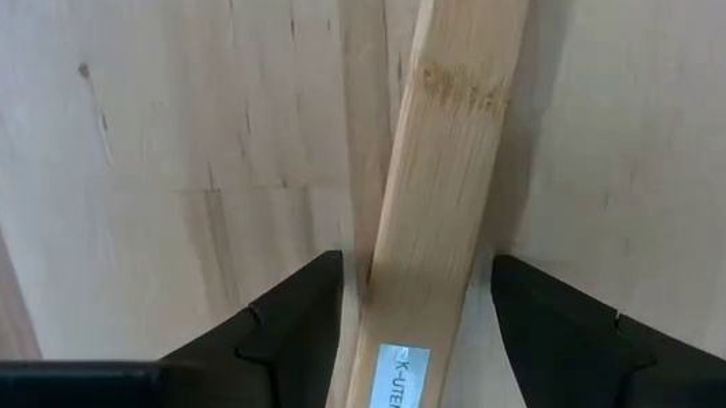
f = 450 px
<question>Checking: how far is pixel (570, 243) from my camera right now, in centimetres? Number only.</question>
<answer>10.4</answer>
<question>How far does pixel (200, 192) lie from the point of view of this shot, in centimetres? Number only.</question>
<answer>10.8</answer>
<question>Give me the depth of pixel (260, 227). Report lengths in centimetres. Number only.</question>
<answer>11.0</answer>
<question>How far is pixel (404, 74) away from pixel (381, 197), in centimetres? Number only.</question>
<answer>2.8</answer>
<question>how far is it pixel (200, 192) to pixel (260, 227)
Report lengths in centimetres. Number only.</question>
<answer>1.7</answer>
